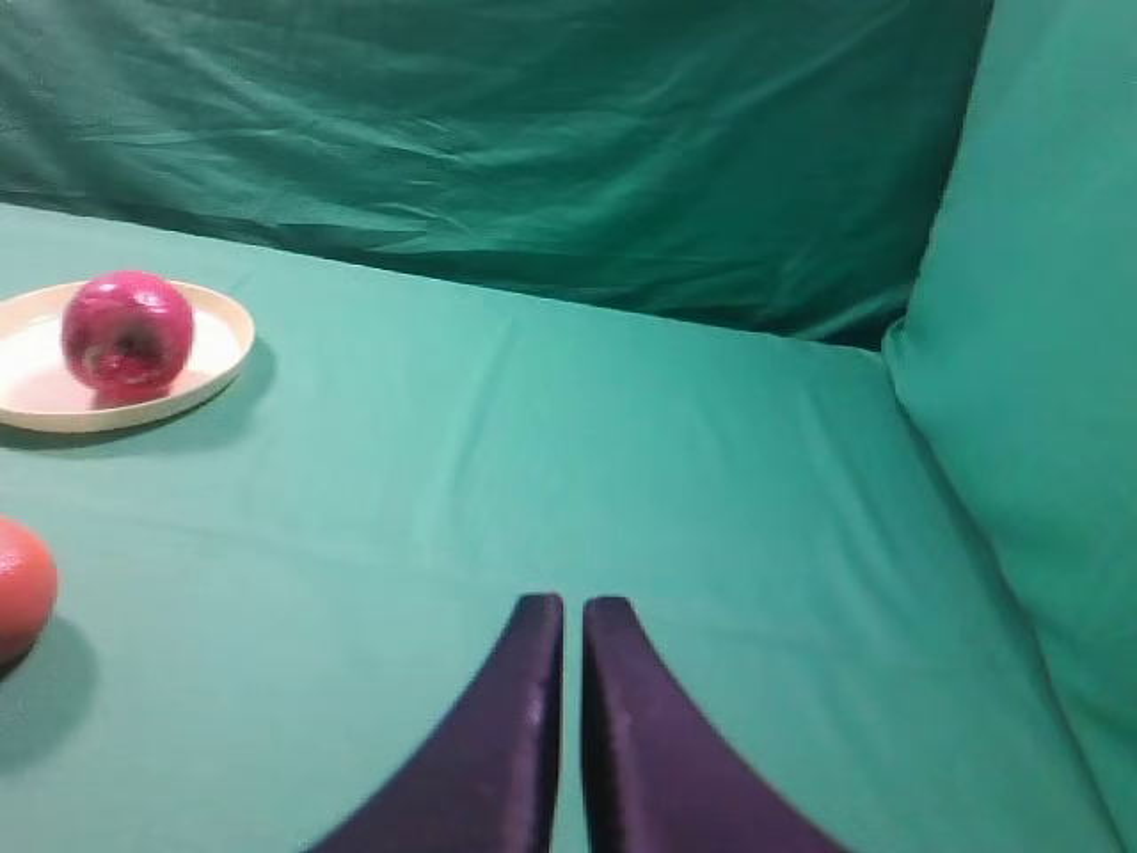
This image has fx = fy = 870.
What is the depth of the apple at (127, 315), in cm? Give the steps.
True span ~ 7.9 cm
Endpoints: (127, 271), (127, 398)
Span in the image = 398 - 271 = 127 px
Distance from the camera = focal length * true span / span in the image = 870 * 7.9 / 127 = 54.1 cm
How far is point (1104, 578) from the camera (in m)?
0.40
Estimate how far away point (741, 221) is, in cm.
72.4
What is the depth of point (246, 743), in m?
0.37
